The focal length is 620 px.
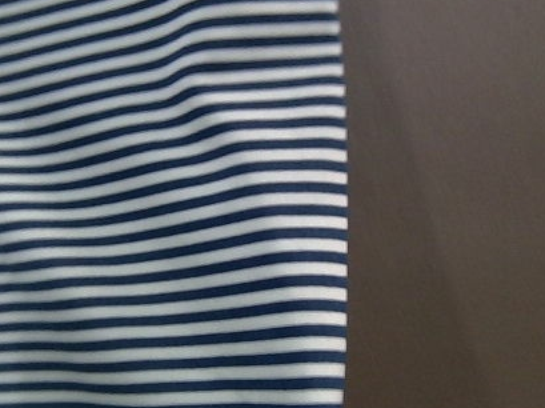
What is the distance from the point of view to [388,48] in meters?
0.197

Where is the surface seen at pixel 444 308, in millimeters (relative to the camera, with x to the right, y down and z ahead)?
(53, 32, 190)

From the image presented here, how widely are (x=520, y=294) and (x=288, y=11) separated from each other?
0.113 meters

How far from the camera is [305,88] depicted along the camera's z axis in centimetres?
20.0

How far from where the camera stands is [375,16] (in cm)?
19.8

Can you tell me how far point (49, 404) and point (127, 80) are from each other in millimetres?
111

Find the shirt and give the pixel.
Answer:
(83, 235)

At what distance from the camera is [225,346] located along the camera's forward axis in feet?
0.612

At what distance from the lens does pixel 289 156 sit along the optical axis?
0.194 m

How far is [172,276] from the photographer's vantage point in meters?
0.196

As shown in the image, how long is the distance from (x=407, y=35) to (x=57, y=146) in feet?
0.396

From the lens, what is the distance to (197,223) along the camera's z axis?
196 mm

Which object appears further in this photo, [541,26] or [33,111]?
[33,111]

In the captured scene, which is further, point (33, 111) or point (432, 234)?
point (33, 111)

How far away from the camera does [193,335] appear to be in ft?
0.621

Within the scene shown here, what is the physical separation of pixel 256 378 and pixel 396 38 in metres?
0.113

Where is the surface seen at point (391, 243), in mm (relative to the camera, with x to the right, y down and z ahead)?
(37, 12, 193)
